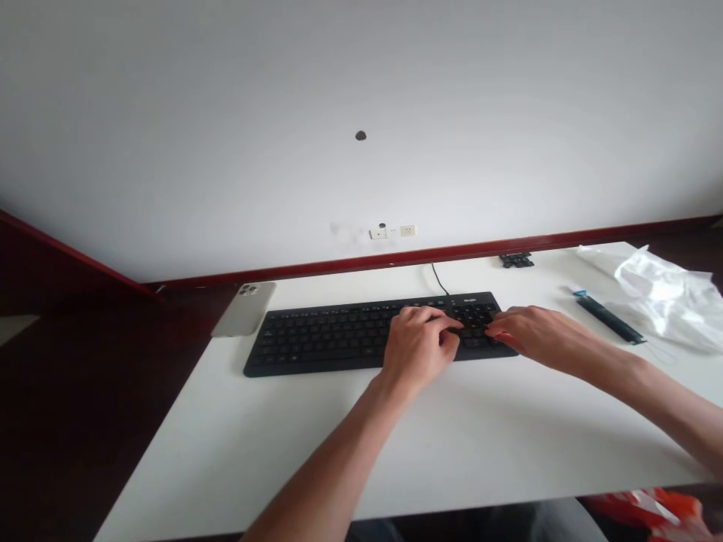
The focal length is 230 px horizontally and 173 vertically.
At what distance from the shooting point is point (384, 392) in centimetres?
26.7

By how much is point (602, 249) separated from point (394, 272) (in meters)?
0.46

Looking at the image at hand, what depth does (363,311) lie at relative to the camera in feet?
1.41

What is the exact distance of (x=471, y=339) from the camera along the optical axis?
34.1 cm

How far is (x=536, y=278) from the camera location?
41.9 centimetres

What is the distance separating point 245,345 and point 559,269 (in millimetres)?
630

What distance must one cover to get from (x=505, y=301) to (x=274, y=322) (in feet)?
1.39

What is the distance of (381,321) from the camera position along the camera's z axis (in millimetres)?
403

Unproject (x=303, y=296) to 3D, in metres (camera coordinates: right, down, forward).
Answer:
(-0.118, 0.070, 0.509)

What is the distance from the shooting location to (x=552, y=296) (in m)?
0.38

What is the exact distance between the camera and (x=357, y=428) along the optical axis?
0.810 feet

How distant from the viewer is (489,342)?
331 millimetres

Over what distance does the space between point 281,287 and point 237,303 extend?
93mm

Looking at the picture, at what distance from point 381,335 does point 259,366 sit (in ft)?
0.66

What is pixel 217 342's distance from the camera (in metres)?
0.47

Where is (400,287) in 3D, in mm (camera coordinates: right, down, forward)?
(82, 45, 476)

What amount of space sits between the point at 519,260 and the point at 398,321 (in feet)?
1.12

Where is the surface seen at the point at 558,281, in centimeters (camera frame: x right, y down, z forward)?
(38.1, 2.7, 40.2)
